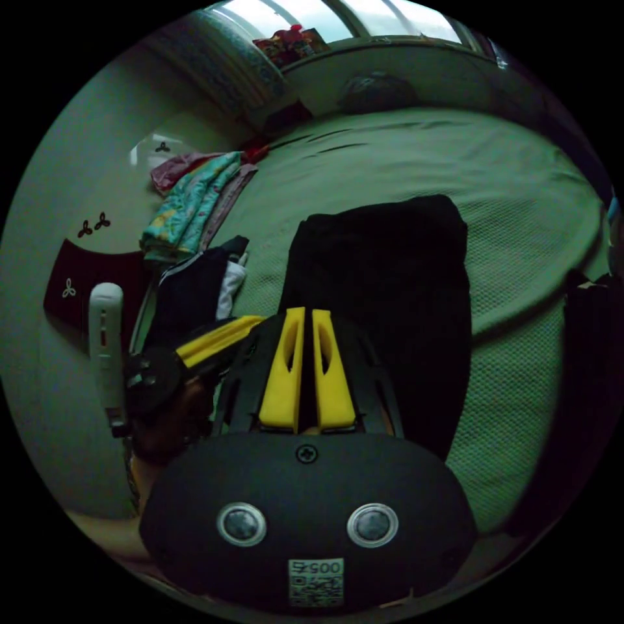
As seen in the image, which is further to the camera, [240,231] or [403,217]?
[240,231]

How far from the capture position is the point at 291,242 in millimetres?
370

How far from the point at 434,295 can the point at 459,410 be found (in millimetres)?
149

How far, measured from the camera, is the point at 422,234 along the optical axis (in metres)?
0.220

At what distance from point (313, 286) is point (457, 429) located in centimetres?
29.4

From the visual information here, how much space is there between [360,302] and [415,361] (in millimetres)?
108

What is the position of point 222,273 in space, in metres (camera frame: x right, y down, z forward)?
(-0.200, -0.095, 0.366)

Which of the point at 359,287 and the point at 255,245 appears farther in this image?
the point at 255,245

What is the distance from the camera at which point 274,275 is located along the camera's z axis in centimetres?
35.4

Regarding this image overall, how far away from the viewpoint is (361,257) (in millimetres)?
267

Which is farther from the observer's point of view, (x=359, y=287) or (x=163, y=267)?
(x=163, y=267)

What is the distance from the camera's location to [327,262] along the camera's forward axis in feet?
0.959

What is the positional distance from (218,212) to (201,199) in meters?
0.089

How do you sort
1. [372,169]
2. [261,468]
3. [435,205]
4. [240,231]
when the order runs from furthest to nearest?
1. [240,231]
2. [372,169]
3. [435,205]
4. [261,468]

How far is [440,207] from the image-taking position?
0.682ft

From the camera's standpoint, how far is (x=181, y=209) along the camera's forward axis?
51.6 centimetres

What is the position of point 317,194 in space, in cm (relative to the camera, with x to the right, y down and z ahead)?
(1.0, -31.6, 40.7)

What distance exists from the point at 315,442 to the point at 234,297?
0.393 m

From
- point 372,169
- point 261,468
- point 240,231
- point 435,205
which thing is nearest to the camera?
point 261,468

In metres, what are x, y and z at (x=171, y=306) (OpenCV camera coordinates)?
(-0.356, -0.027, 0.377)

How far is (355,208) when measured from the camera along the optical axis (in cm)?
28.6

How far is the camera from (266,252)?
1.292 ft

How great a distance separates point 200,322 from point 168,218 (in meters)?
0.509
